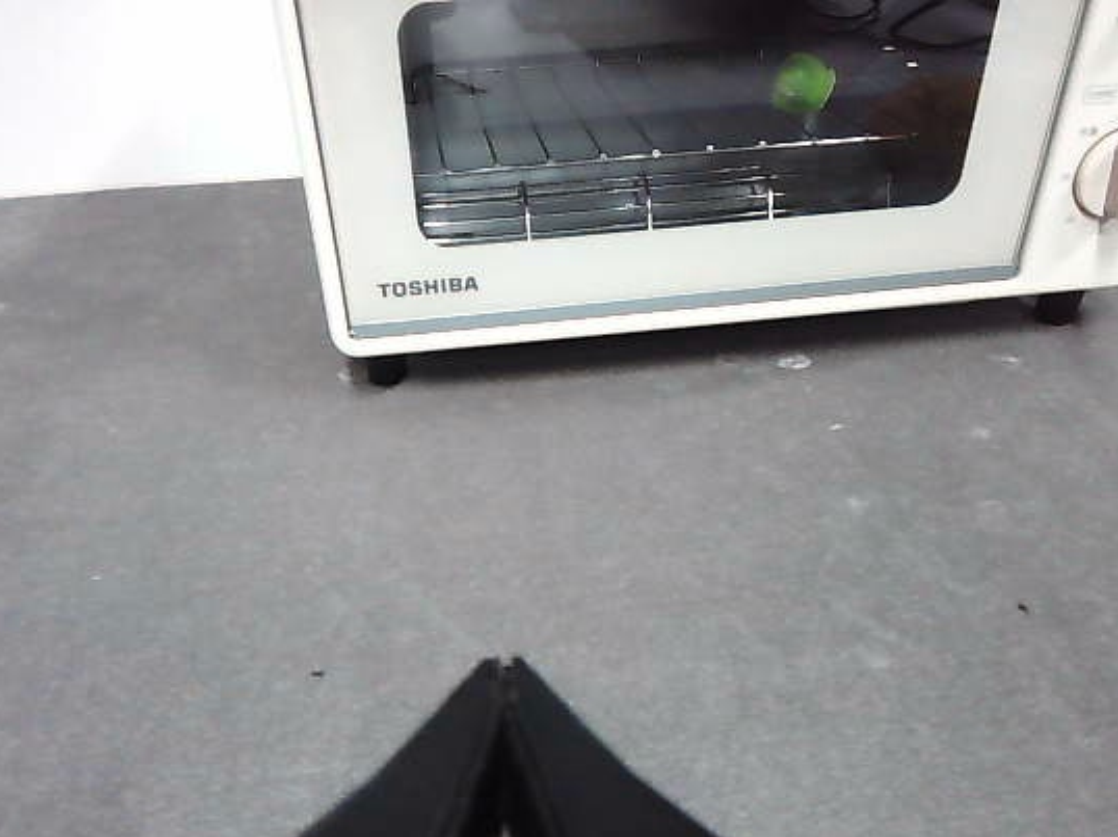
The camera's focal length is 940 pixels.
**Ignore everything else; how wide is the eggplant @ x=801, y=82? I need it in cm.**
2.3

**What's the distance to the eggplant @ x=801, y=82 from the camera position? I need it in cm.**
36.5

